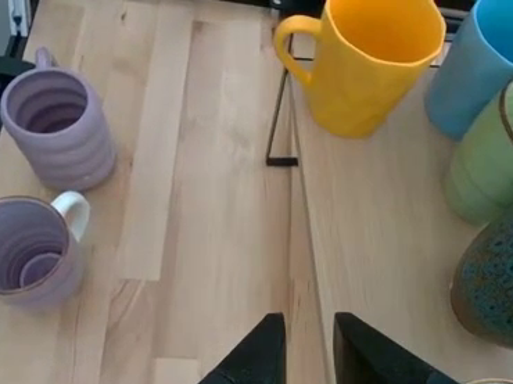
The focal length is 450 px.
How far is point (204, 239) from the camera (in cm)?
49.4
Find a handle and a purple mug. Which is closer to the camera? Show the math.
Handle: pixel (70, 201), depth: about 39.7 cm
Purple mug: pixel (50, 106), depth: about 44.6 cm
Depths: 39.7 < 44.6
Closer to the camera: handle
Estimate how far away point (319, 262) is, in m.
0.35
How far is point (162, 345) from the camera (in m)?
0.45
